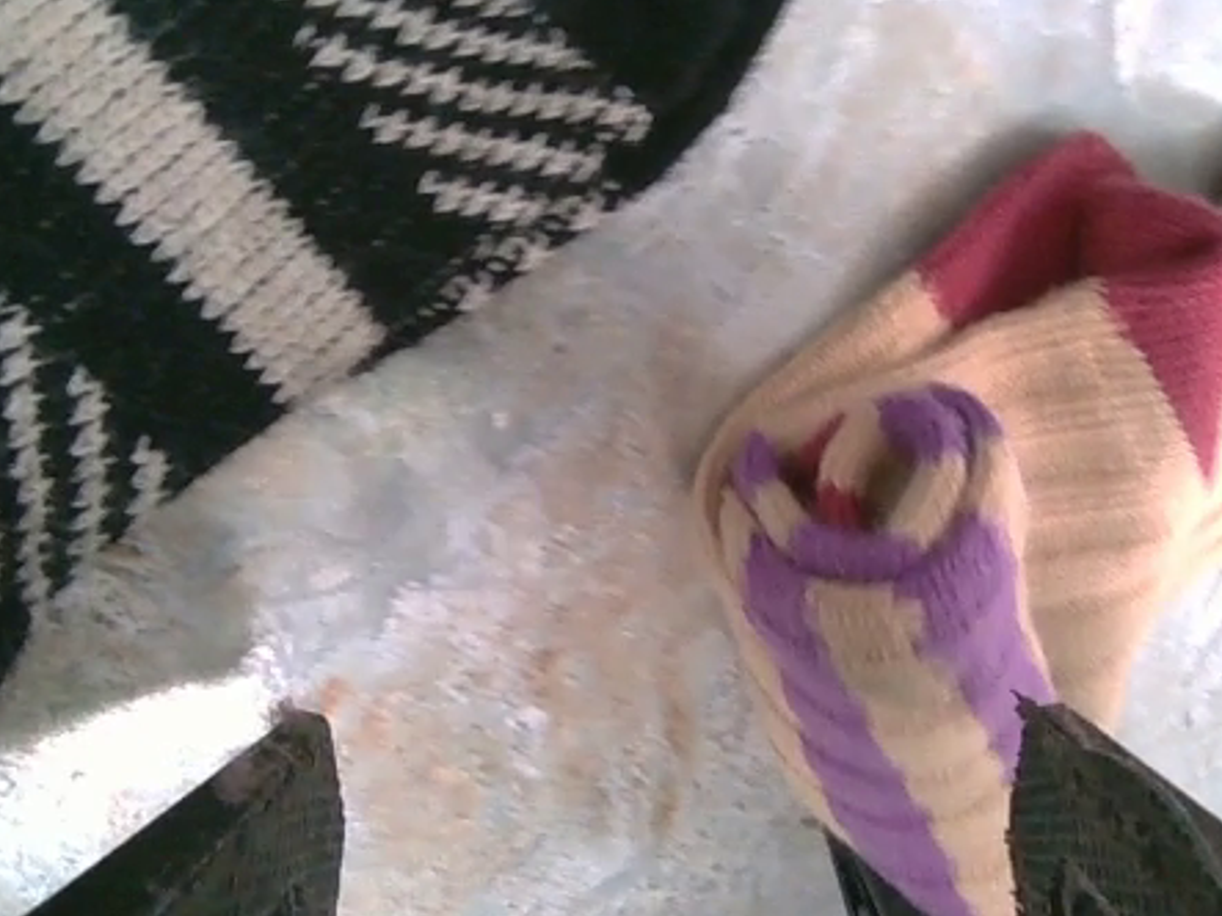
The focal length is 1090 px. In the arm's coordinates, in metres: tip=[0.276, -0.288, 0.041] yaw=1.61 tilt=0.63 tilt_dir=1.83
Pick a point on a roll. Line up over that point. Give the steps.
Roll: at (886, 611)
Spot straight below the gripper: (501, 604)
Gap right in the image ≈ 0.027 m
Gap up in the image ≈ 0.005 m
Image right, in the arm's axes = (cos(yaw), sin(yaw)) = (cos(1.61), sin(1.61)) = (-0.039, 0.999)
Image up, in the arm's axes = (-sin(yaw), cos(yaw)) = (-0.999, -0.039)
Move = gap right × image right + gap up × image up = 0.027 × (-0.039, 0.999) + 0.005 × (-0.999, -0.039) = (-0.006, 0.027) m
Goal = tip + move = (0.276, -0.288) + (-0.006, 0.027) = (0.270, -0.261) m
Distance to move = √((-0.006)² + 0.027²) = 0.028 m
Lined up before the move (within 0.02 m)? 0.028 ≥ 0.02, so no
